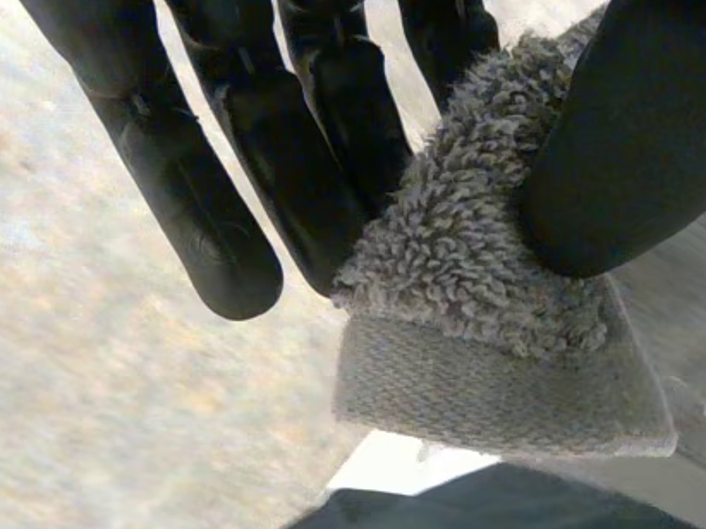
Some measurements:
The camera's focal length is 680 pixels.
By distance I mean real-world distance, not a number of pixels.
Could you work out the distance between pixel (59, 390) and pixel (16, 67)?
approximately 262 mm

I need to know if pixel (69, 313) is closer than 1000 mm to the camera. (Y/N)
Y

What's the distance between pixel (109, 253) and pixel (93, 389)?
approximately 116 mm

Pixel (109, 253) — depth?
approximately 584 mm

